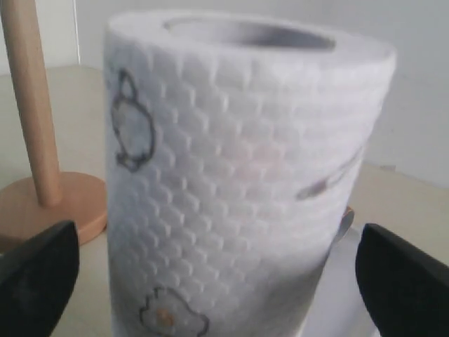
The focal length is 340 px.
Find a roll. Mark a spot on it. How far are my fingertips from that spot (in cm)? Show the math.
Where the fingertips would meet: pixel (222, 246), depth ≈ 12.0 cm
Roll: pixel (242, 116), depth ≈ 7.0 cm
Ahead = object depth - fingertip depth = 7.0 - 12.0 = -5.0 cm
Right of the fingertips ≈ 0.4 cm
Down from the fingertips ≈ -4.0 cm
Distance = sqrt(ahead^2 + right^2 + down^2) = sqrt((-5.0)^2 + 0.4^2 + (-4.0)^2) = 6.4 cm
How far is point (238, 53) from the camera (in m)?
0.07
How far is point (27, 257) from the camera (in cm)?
8.9
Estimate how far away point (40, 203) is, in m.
0.36
